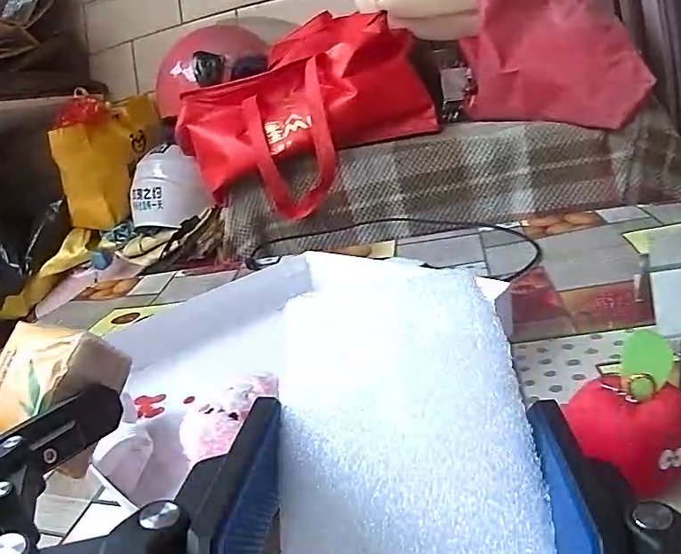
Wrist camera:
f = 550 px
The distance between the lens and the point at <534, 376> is 13.6 inches.
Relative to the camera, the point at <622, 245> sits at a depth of 20.4 inches.
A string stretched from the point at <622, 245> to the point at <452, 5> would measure 19.8 inches.
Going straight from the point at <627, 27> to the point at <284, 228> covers 27.4 inches.
